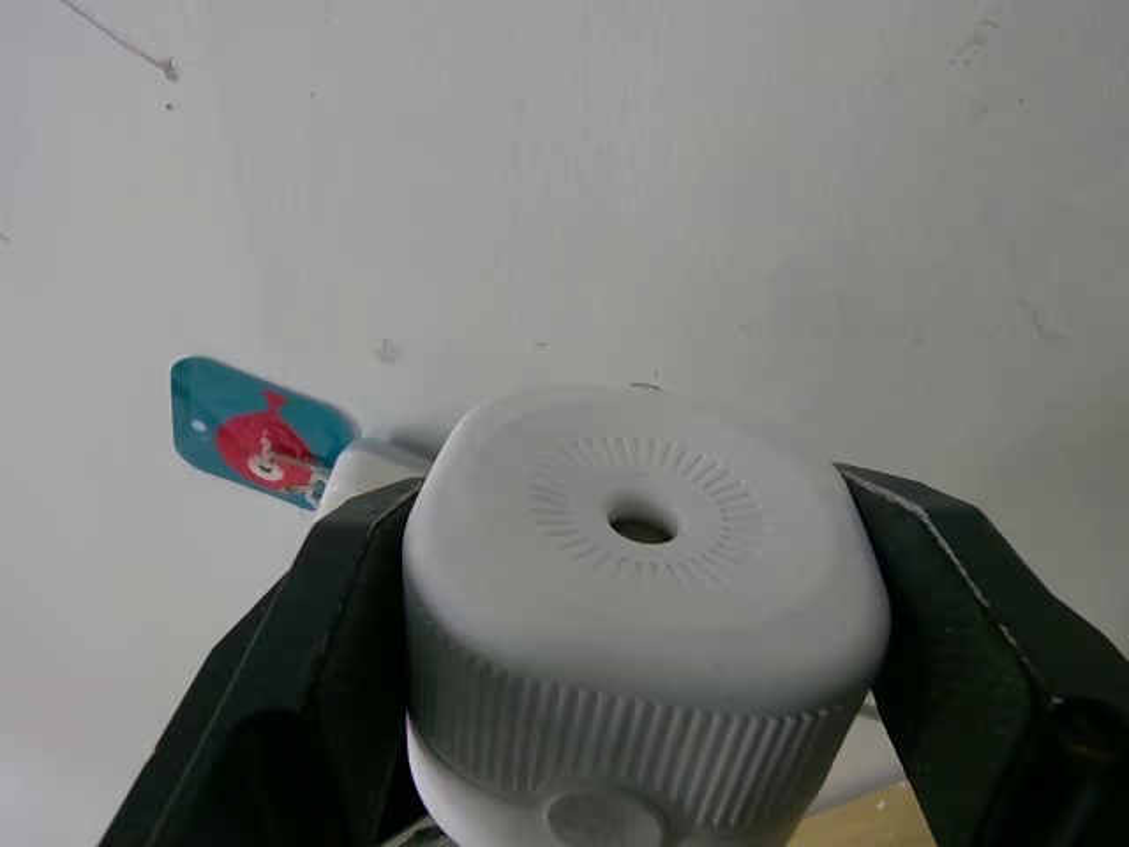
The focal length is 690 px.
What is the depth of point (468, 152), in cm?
21.2
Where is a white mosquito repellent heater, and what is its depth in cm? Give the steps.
Position in the image: (648, 618)
Edges: (408, 617), (888, 617)
Span in pixels = 888 - 408 = 480 px
Actual span ≈ 5.1 cm
Distance = focal length · actual span / span in pixels = 690 · 5.1 / 480 = 7.3 cm
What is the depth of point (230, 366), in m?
0.28
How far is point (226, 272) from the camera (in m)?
0.26
